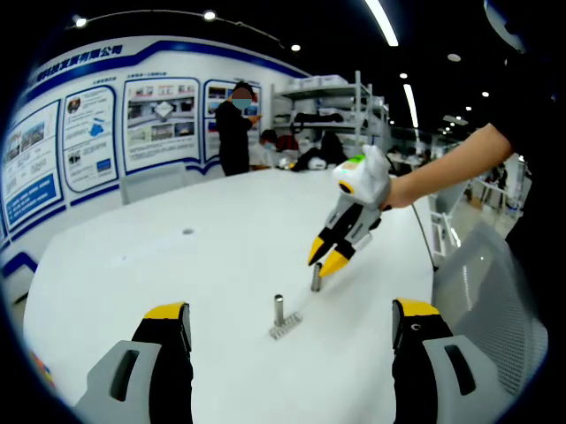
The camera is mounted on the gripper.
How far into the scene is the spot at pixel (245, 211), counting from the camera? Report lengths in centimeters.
~63.7 cm

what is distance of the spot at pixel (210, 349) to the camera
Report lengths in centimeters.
~19.0 cm

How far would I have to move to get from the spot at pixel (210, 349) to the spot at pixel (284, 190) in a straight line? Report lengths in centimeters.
~75.9 cm

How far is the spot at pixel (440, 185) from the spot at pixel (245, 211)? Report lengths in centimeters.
~57.0 cm

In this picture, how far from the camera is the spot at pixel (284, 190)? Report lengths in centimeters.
~88.1 cm

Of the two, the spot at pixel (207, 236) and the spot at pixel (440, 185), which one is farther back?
the spot at pixel (207, 236)

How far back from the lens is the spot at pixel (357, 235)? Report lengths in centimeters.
~25.9 cm

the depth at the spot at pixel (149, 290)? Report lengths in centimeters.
~26.8 cm

